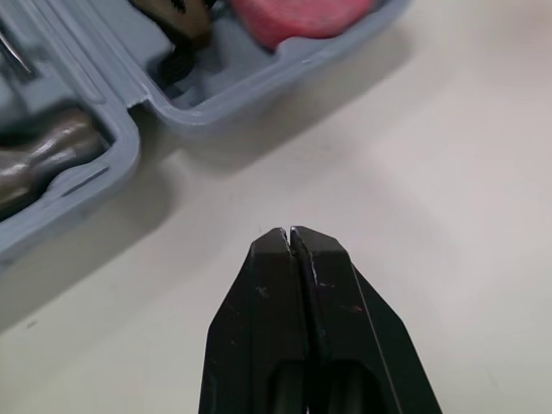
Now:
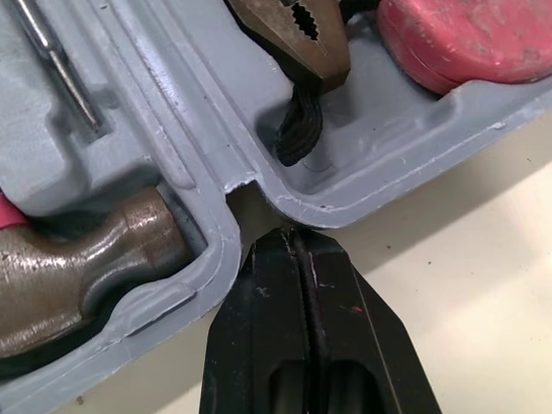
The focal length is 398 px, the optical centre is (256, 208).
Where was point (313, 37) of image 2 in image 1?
[184, 12]
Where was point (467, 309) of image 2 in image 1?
[313, 193]
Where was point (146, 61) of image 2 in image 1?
[65, 23]
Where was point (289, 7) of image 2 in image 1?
out of view
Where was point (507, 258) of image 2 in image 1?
[336, 158]
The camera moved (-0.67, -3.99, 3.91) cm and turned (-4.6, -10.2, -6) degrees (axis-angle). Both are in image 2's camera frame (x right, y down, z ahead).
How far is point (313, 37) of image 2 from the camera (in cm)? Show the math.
Match in image 1: (184, 12)
Lens distortion: small
Without the rotation = (184, 12) rotated by (4.6, 10.2, 6) degrees = (277, -30)
Parallax in y = -30 - 37 = -67 px
Pixels from centre = -30 - 208 = -238 px
Depth = (focal length * move down - pixels from centre * move ahead) / parallax = (398 * (-3.99) - (-238) * 3.91) / (-67) = (-1588.02 - (-930.58)) / (-67) = -657.44 / (-67) = 9.8 cm
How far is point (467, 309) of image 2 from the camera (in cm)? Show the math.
Match in image 1: (313, 193)
Lens distortion: small
Without the rotation = (313, 193) rotated by (4.6, 10.2, 6) degrees = (392, 170)
Parallax in y = 170 - 309 = -139 px
Pixels from centre = 170 - 208 = -38 px
Depth = (focal length * move down - pixels from centre * move ahead) / parallax = (398 * (-3.99) - (-38) * 3.91) / (-139) = (-1588.02 - (-148.58)) / (-139) = -1439.44 / (-139) = 10.4 cm
